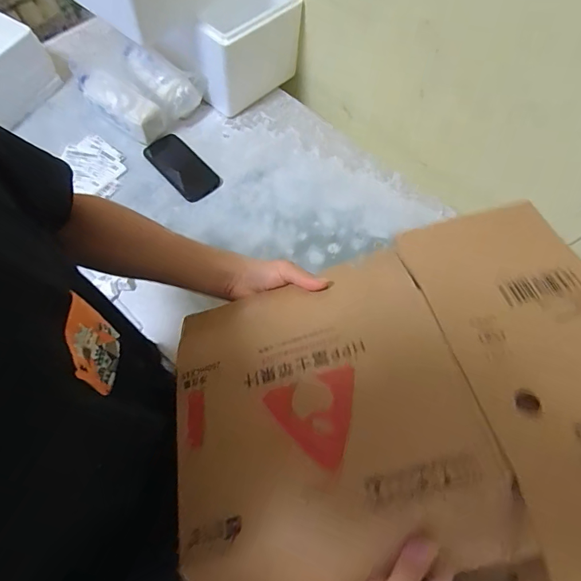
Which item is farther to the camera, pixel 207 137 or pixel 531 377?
pixel 207 137

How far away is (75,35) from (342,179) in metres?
0.795

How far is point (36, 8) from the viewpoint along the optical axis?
1219 millimetres

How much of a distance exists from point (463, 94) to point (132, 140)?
67.9 cm

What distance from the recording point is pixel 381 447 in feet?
1.152

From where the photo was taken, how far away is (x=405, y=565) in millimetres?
328

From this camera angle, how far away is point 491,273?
418mm

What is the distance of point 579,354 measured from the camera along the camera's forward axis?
1.173 feet

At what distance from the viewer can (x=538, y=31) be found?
675 millimetres

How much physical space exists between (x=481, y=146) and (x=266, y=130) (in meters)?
0.454

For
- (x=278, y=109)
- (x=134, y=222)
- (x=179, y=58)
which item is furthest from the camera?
(x=278, y=109)

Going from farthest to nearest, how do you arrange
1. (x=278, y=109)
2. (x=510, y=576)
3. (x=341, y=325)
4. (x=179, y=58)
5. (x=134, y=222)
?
(x=510, y=576) → (x=278, y=109) → (x=179, y=58) → (x=134, y=222) → (x=341, y=325)

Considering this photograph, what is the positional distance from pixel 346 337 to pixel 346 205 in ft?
1.631

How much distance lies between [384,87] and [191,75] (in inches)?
16.21

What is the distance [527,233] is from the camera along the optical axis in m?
0.437

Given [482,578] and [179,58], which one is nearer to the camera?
[179,58]

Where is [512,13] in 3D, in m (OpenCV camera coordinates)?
(0.357, -0.445, 0.675)

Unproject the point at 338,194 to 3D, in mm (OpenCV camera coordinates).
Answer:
(100, -198, 867)

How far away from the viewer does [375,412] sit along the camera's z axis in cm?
36.7

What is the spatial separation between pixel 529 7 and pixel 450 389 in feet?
2.124

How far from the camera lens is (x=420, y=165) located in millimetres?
933

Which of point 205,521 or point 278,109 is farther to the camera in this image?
point 278,109

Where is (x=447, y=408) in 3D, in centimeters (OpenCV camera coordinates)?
(12.9, 9.7, 34.6)
